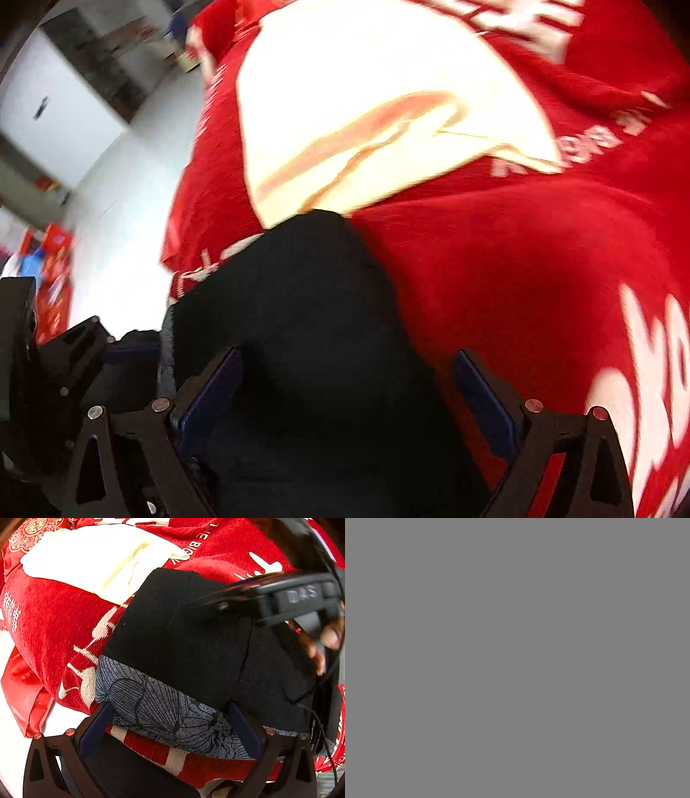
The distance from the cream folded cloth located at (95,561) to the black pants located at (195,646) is 220 millimetres.
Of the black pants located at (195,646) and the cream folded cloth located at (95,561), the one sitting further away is the cream folded cloth.
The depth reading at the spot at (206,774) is 100 millimetres.
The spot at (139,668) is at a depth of 102 millimetres.
